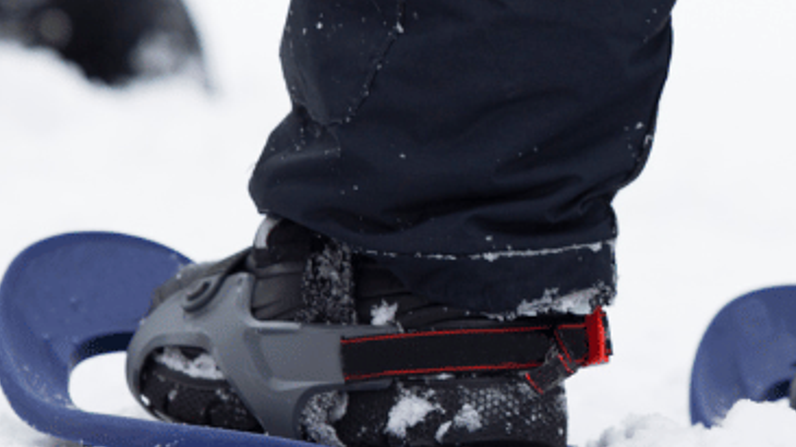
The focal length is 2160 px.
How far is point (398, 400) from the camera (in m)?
1.349
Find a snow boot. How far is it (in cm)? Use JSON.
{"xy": [354, 358], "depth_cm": 134.7}
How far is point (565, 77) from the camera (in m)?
1.308
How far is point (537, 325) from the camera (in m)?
1.368
